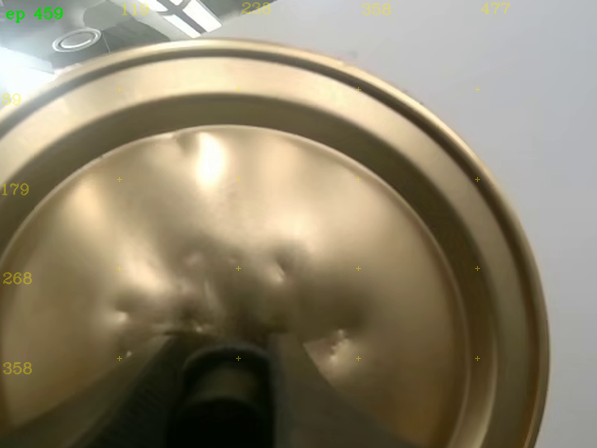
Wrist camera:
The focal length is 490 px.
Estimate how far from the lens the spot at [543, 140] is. The spot at [543, 140] sits about 302 millimeters away.
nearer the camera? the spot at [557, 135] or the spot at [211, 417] The spot at [211, 417] is closest.
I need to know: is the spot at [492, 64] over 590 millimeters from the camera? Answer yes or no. no
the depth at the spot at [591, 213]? Somewhere near 303 millimeters.
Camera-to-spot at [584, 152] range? It's 301 millimeters away.
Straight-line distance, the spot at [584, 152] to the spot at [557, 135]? Around 20 millimeters, point to point.
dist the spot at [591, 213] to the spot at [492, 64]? 109 millimeters or so.
